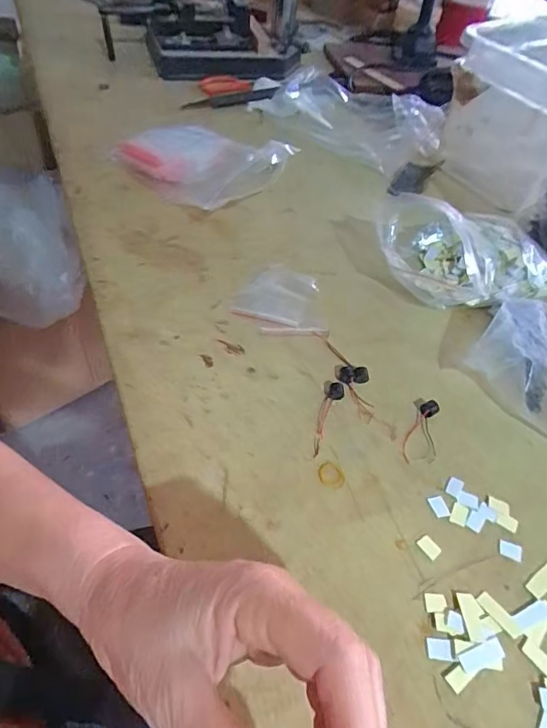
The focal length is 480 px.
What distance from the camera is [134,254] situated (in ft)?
1.565

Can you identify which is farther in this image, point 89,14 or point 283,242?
point 89,14

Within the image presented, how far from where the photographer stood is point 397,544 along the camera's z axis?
1.038 ft

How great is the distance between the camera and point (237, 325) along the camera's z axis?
42.6 centimetres

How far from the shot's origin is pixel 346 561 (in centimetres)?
30.5

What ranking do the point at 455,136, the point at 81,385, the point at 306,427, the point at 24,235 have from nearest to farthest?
the point at 306,427 < the point at 455,136 < the point at 24,235 < the point at 81,385

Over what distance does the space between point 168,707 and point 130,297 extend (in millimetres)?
341

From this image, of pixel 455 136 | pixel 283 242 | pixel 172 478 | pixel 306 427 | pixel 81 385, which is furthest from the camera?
pixel 81 385

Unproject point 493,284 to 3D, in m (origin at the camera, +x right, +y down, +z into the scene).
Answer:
(0.213, -0.077, 0.465)

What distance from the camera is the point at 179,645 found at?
18.0 cm

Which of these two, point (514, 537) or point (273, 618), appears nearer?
point (273, 618)

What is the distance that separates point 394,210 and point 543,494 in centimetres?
28.4

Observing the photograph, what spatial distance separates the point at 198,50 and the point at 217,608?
2.750 ft

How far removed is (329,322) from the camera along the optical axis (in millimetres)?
439

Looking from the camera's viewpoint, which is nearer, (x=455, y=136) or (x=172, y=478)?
(x=172, y=478)

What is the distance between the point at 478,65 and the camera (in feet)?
1.928

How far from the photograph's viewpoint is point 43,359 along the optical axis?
1.101 metres

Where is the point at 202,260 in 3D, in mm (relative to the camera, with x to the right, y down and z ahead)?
(-71, -104, 479)

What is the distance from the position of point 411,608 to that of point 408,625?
0.011 metres

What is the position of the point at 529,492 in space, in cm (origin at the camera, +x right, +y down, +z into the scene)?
(18.9, 9.5, 35.4)

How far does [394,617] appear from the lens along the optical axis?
28.7 centimetres

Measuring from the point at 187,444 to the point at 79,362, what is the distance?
34.69 inches

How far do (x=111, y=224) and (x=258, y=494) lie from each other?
13.59 inches
